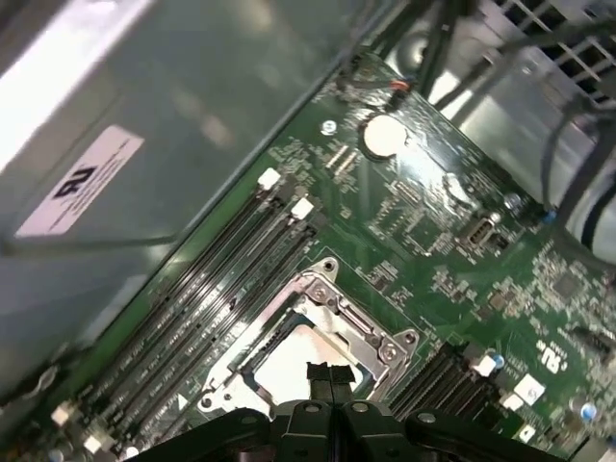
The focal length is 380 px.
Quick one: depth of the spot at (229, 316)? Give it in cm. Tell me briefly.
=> The spot at (229, 316) sits 19.4 cm from the camera.
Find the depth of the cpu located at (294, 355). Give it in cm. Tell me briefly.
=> The cpu located at (294, 355) sits 18.9 cm from the camera.
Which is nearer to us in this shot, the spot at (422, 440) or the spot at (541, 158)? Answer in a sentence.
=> Out of the spot at (422, 440) and the spot at (541, 158), closest to the camera is the spot at (422, 440).
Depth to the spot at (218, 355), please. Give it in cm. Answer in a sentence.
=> As far as I can tell, the spot at (218, 355) is 19.5 cm from the camera.
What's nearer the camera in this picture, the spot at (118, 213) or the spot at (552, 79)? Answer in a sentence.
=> Comparing how far the spot at (118, 213) and the spot at (552, 79) are from the camera, the nearer is the spot at (118, 213).
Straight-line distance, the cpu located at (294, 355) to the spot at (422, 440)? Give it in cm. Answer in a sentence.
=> The distance of the cpu located at (294, 355) from the spot at (422, 440) is about 9.3 cm.
